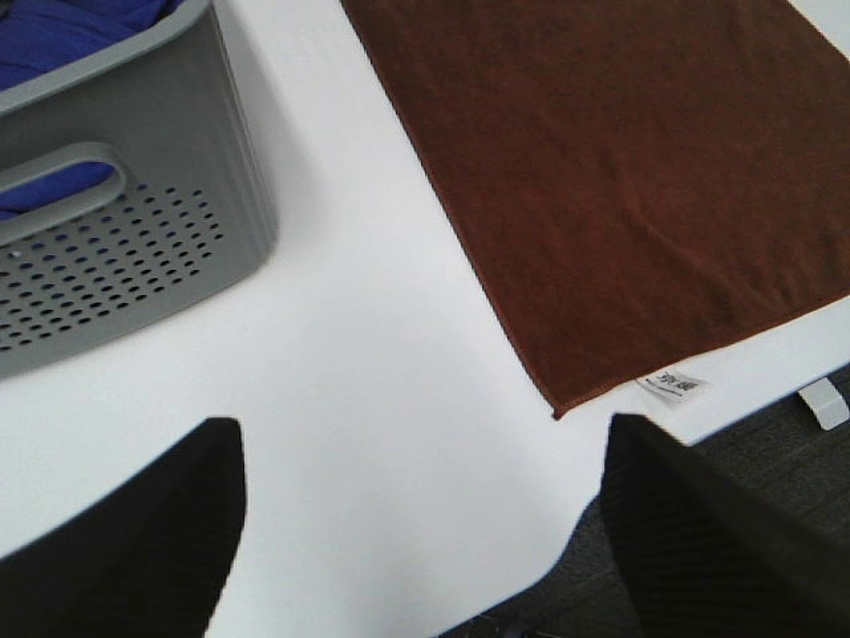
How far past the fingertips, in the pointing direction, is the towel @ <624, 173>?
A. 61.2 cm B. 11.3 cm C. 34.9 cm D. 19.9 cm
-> C.
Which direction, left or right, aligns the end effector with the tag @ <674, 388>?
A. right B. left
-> A.
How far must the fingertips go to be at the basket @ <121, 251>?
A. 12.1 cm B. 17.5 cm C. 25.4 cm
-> C.
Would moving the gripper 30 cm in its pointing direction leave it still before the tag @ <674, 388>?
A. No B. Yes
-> A.
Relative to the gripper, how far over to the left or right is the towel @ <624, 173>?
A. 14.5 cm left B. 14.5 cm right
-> B.
